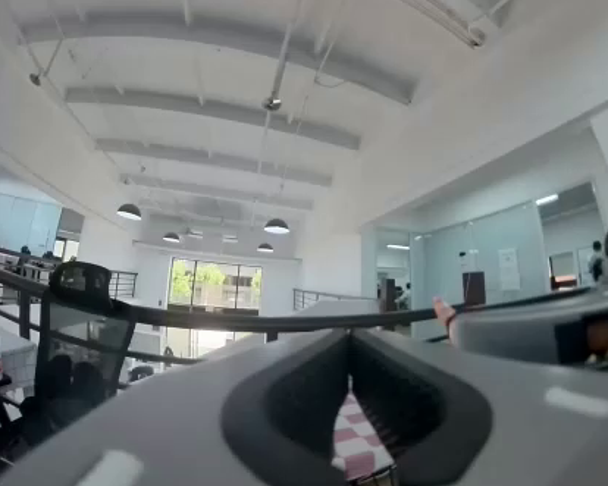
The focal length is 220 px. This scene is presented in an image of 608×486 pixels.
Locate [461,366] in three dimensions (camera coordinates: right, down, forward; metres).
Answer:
(0.048, 0.041, 0.056)

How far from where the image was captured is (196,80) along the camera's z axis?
256.0cm

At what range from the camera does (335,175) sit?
471.9 cm

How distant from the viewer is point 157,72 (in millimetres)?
2358

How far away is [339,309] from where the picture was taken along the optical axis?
2674 millimetres

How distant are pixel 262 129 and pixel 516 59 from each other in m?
3.584

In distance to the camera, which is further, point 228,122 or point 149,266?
point 149,266

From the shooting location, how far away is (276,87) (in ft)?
6.266

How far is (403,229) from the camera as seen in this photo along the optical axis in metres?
4.194

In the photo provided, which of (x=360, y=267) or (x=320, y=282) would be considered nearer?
(x=360, y=267)

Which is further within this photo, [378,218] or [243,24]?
[378,218]

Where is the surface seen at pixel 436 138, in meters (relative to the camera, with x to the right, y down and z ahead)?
(1.495, -1.189, 2.064)

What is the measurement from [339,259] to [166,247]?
15.265 ft

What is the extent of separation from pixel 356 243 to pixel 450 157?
239.6cm

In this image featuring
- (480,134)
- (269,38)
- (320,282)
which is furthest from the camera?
(320,282)

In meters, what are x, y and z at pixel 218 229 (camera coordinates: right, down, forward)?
(-2.379, -0.336, 6.077)

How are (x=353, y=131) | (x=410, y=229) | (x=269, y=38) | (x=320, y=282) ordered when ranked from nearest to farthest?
(x=269, y=38)
(x=353, y=131)
(x=410, y=229)
(x=320, y=282)

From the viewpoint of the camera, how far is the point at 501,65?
113.3 centimetres

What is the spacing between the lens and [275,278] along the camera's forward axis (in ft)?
19.612

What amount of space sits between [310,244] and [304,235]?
1.371 feet

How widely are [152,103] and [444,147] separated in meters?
4.164

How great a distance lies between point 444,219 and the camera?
372.0 cm

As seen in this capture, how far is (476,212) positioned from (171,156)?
5839 millimetres
